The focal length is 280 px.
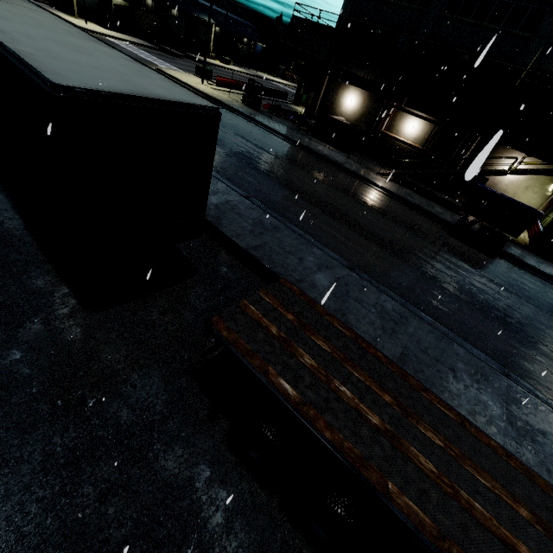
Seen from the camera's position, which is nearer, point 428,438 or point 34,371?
point 428,438

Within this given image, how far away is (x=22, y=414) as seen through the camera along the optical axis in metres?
3.97

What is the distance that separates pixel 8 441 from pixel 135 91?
5.26m

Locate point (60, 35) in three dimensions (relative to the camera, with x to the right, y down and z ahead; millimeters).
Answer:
(-4645, -5184, 5957)

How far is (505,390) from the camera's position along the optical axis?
6938 mm

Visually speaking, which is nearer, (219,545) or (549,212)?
(219,545)

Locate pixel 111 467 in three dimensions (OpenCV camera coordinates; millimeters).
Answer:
(-2369, 2728, 3959)

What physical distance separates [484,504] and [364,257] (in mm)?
8138

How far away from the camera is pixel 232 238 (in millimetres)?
8469

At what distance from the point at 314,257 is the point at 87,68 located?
22.6 ft

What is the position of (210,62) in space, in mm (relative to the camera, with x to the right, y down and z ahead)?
(-11535, -37318, 48250)

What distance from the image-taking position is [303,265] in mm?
8523

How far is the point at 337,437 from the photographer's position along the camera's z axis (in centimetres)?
357

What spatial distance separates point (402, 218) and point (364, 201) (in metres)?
2.33

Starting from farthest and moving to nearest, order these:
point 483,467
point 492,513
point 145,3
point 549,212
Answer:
1. point 145,3
2. point 549,212
3. point 483,467
4. point 492,513

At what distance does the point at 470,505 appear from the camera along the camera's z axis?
3.43 metres

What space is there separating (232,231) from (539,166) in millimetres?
26665

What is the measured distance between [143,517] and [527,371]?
10347 millimetres

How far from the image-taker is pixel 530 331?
10.2m

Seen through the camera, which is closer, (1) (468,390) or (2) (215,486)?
(2) (215,486)

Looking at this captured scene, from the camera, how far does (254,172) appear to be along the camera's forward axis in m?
14.2

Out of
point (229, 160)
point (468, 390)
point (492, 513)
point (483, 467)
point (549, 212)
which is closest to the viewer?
point (492, 513)

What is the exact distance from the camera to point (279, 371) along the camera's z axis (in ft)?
13.4
